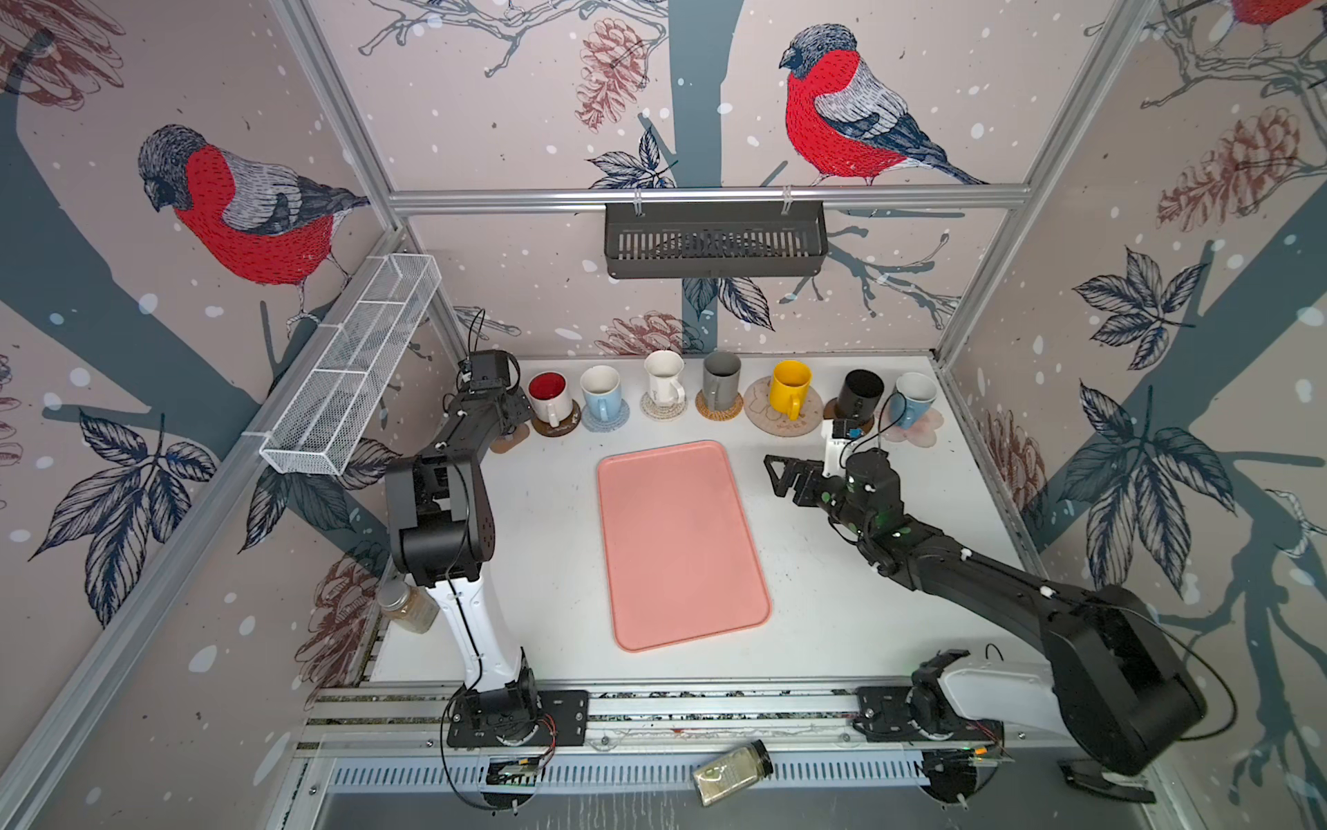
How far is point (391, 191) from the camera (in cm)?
93.3
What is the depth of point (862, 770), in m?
0.706
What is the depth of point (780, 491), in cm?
78.1
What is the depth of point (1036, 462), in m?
0.946
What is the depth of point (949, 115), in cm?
86.2
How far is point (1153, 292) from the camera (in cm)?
69.6
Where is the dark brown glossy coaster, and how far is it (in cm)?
(568, 426), 109.5 cm
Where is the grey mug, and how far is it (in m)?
(721, 371), 1.055 m
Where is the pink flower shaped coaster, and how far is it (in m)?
(925, 434), 1.079 m
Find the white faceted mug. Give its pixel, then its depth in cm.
(663, 368), 109.2 cm
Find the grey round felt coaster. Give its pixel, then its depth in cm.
(606, 427), 109.8 cm
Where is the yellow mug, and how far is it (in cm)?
(789, 389), 105.8 cm
